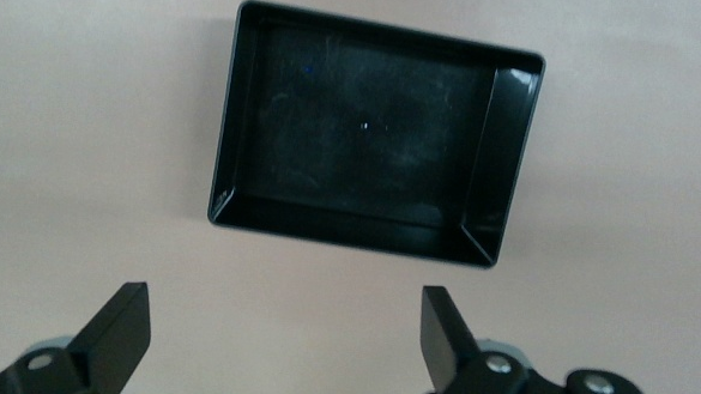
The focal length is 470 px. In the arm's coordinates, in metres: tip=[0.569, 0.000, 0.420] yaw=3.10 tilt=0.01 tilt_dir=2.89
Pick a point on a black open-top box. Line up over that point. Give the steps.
Black open-top box: at (372, 135)
Going straight down, the gripper lands at: (306, 136)
Offset right in the image ≈ 0.083 m
Offset up in the image ≈ 0.000 m
Image right, in the arm's axes = (cos(yaw), sin(yaw)) = (cos(3.10), sin(3.10)) = (-0.999, 0.042)
Image up, in the arm's axes = (-sin(yaw), cos(yaw)) = (-0.042, -0.999)
Move = offset right × image right + offset up × image up = 0.083 × (-0.999, 0.042) + 0.000 × (-0.042, -0.999) = (-0.083, 0.003) m
Target = tip + move = (0.569, 0.000) + (-0.083, 0.003) = (0.486, 0.003) m
Distance to move = √((-0.083)² + 0.003²) = 0.083 m
Already lined up (within 0.02 m)? 0.083 ≥ 0.02, so no
